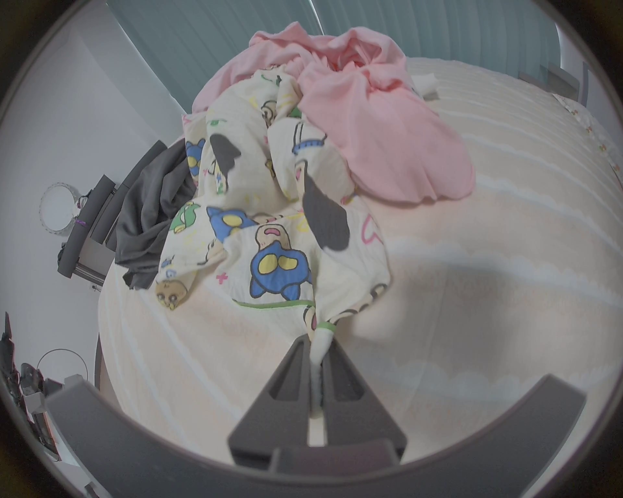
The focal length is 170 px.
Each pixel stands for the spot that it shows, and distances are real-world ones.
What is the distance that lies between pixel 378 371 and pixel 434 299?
1.89 inches

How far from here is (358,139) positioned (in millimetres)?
82

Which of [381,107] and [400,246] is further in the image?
[400,246]

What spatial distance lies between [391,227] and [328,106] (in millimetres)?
86

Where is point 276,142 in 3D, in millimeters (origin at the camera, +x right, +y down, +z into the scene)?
(-22, -69, 96)

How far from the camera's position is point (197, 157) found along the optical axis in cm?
14.2

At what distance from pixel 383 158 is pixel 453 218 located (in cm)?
6.4

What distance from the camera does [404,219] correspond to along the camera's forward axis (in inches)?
4.05

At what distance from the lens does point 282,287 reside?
0.091 meters

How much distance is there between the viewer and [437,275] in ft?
0.266

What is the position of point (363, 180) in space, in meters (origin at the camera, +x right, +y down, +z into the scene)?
(0.032, -0.042, 0.097)

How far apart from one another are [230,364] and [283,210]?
11.5 cm

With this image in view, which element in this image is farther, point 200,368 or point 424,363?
point 200,368

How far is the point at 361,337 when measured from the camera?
8.1cm

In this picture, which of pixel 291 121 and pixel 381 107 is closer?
pixel 381 107

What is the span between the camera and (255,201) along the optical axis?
11.0 cm

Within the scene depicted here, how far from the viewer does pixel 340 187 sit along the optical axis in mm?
98

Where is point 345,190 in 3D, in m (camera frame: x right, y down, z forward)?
(0.021, -0.036, 0.100)

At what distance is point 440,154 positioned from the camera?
0.072 m

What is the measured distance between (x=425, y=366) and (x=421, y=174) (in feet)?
0.333

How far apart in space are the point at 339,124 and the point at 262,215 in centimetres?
7.7
